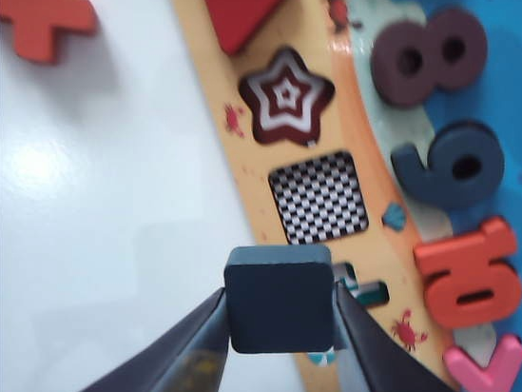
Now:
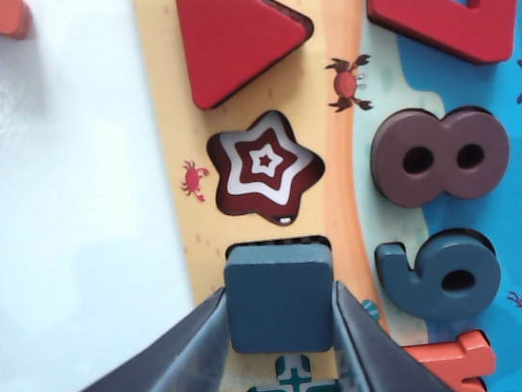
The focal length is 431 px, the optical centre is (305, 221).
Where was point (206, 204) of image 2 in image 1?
[246, 139]
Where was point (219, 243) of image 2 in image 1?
[261, 171]
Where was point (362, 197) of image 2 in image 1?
[371, 108]
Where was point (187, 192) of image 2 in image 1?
[230, 131]
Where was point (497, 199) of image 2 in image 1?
[489, 89]
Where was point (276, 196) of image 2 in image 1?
[300, 124]
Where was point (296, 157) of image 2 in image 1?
[310, 86]
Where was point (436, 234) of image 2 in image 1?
[441, 131]
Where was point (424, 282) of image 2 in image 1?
[437, 176]
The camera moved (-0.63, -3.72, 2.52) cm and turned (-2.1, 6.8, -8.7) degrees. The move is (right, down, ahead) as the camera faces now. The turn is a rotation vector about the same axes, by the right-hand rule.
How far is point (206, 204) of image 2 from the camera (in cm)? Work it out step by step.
Same point in image 1: (246, 139)
Lens distortion: small
Corrected for the turn = (246, 139) rotated by (2.1, -6.8, 8.7) degrees = (207, 108)
Disparity in y = 108 - 204 = -96 px
Pixels from centre = 108 - 221 = -113 px
Depth = (focal length * move down - pixels from centre * move ahead) / disparity = (431 * (-3.72) - (-113) * 2.52) / (-96) = (-1603.32 - (-284.76)) / (-96) = -1318.56 / (-96) = 13.7 cm
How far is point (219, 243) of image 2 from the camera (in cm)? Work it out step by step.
Same point in image 1: (261, 171)
Lens distortion: small
Corrected for the turn = (261, 171) rotated by (2.1, -6.8, 8.7) degrees = (218, 144)
Disparity in y = 144 - 243 = -99 px
Pixels from centre = 144 - 221 = -77 px
Depth = (focal length * move down - pixels from centre * move ahead) / disparity = (431 * (-3.72) - (-77) * 2.52) / (-99) = (-1603.32 - (-194.04)) / (-99) = -1409.28 / (-99) = 14.2 cm
